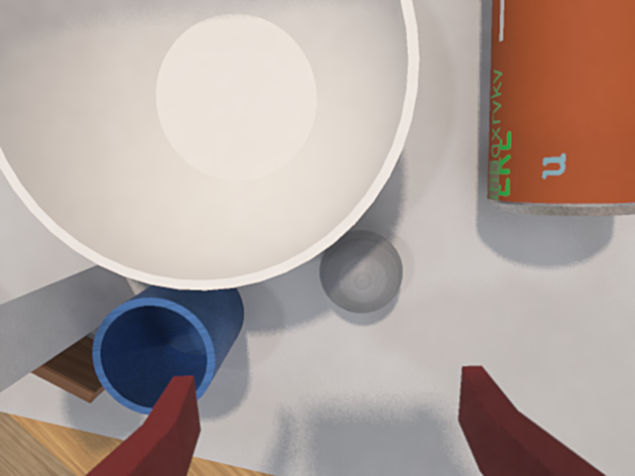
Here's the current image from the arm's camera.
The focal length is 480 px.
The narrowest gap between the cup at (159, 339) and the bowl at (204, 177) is 0.013 m.
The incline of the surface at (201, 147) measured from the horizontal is 0°.
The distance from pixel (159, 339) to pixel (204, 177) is 0.089 m.
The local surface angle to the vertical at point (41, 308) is 0°.
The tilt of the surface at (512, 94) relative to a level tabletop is 65°.
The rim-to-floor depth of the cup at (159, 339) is 0.058 m.
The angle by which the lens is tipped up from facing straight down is 9°.
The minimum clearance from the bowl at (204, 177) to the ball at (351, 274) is 0.022 m.
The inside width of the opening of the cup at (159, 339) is 0.044 m.
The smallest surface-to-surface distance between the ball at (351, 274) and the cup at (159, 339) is 0.045 m.
